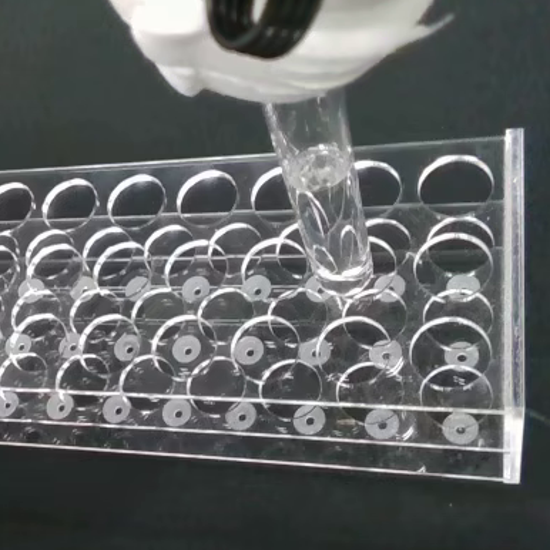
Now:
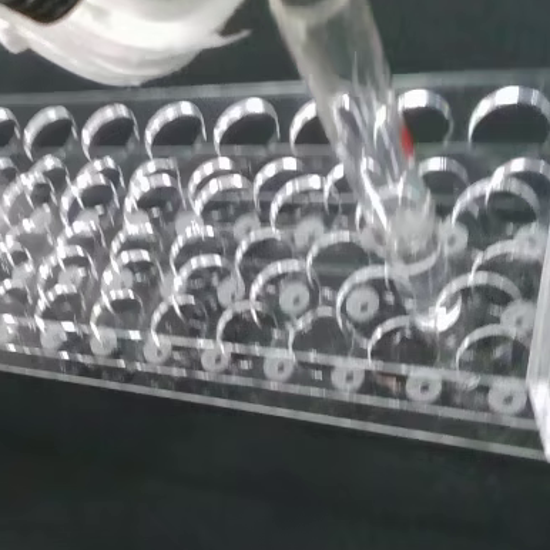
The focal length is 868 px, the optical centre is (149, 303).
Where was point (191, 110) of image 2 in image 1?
[152, 182]
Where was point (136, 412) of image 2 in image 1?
[100, 473]
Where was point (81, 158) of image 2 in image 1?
[38, 230]
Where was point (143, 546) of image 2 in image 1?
out of view
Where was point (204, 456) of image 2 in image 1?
[175, 510]
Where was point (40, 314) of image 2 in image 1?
out of view
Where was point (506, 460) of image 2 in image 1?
[462, 487]
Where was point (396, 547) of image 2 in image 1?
out of view
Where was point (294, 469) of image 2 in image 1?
[266, 514]
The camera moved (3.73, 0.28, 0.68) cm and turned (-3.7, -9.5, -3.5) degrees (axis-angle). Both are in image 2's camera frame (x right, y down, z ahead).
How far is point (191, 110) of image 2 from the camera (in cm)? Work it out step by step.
Match in image 1: (152, 182)
Lens distortion: small
Without the rotation = (152, 182) rotated by (3.7, 9.5, 3.5) degrees = (308, 127)
Parallax in x = 308 - 191 = 117 px
Pixels from centre = 308 - 149 = 159 px
Depth = (focal length · move right - pixels from centre · move ahead) / parallax = (868 · 3.73 - 159 · 0.68) / 117 = (3237.64 - 108.12) / 117 = 3129.52 / 117 = 26.7 cm
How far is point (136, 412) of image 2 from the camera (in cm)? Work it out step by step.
Match in image 1: (100, 473)
Lens distortion: small
Without the rotation = (100, 473) rotated by (3.7, 9.5, 3.5) degrees = (236, 417)
Parallax in x = 236 - 136 = 100 px
Pixels from centre = 236 - 149 = 87 px
Depth = (focal length · move right - pixels from centre · move ahead) / parallax = (868 · 3.73 - 87 · 0.68) / 100 = (3237.64 - 59.16) / 100 = 3178.48 / 100 = 31.8 cm
